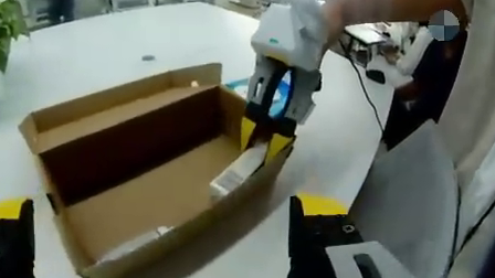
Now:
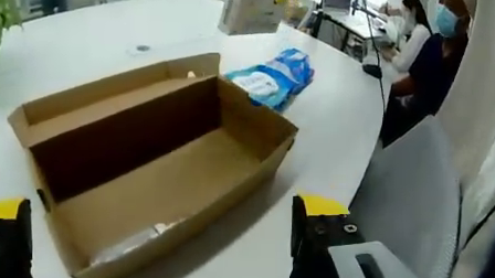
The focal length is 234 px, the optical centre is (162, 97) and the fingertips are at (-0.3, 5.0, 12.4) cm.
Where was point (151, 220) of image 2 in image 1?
[156, 222]
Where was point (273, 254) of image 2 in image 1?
[273, 254]
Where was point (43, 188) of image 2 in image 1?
[52, 192]
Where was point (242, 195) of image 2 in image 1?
[244, 198]
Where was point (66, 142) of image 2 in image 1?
[75, 149]
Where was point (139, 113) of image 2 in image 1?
[145, 121]
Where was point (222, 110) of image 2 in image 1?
[225, 119]
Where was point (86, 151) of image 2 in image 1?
[94, 158]
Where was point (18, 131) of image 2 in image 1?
[27, 138]
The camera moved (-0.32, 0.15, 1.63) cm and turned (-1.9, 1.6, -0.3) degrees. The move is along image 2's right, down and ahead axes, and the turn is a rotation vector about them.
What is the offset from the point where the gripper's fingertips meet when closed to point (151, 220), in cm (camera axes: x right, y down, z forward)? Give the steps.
In image 1: (156, 222)
Lens distortion: too large to triangulate
Depth ≈ 25.0 cm
Right of the camera ≈ -1.2 cm
Down from the camera ≈ 14.6 cm
Offset = (right, down, depth) - fingertips = (-1.2, 14.6, 25.0) - (-0.3, 5.0, 12.4) = (-0.9, 9.6, 12.6) cm
Between the fingers? no
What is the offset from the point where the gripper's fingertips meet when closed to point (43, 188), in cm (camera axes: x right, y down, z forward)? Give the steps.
In image 1: (52, 192)
Lens distortion: too large to triangulate
Depth ≈ 20.0 cm
Right of the camera ≈ -11.9 cm
Down from the camera ≈ 9.1 cm
Offset = (right, down, depth) - fingertips = (-11.9, 9.1, 20.0) - (-0.3, 5.0, 12.4) = (-11.6, 4.1, 7.6) cm
Between the fingers? no
